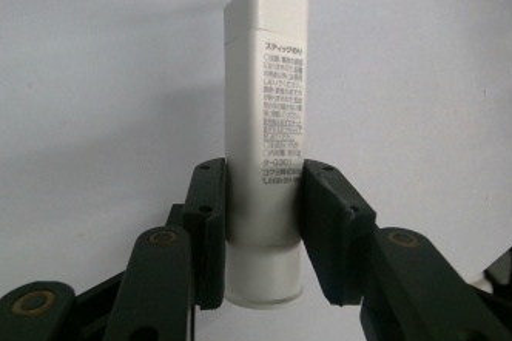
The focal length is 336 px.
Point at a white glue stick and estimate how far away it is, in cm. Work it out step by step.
Location: (265, 145)
Edge pixels: (225, 154), (302, 154)
Apparent size = 302 - 225 = 77 px
Physical size ≈ 2.2 cm
Distance = focal length · physical size / apparent size = 336 · 2.2 / 77 = 9.6 cm
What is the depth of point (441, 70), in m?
0.210
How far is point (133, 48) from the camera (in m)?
0.125
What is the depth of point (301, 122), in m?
0.097
